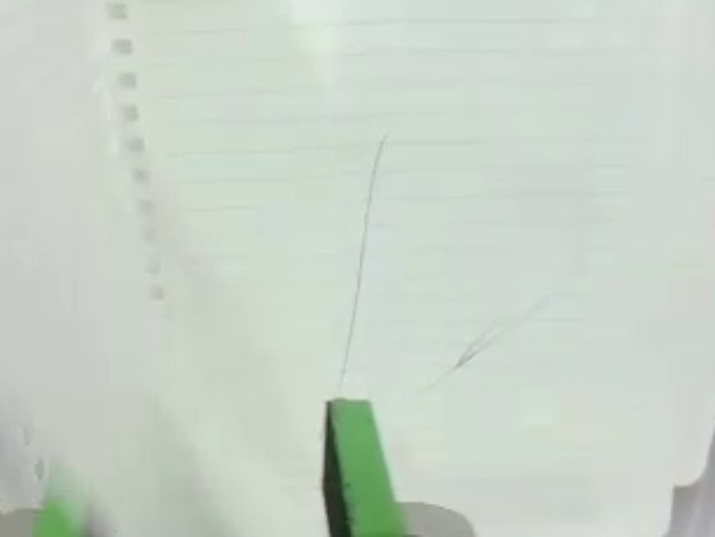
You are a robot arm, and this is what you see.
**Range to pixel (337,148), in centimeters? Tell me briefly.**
21.5 centimetres.

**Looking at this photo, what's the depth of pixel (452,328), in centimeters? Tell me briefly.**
Roughly 23.9 centimetres from the viewpoint.

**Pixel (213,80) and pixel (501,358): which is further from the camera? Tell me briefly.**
It would be pixel (501,358).

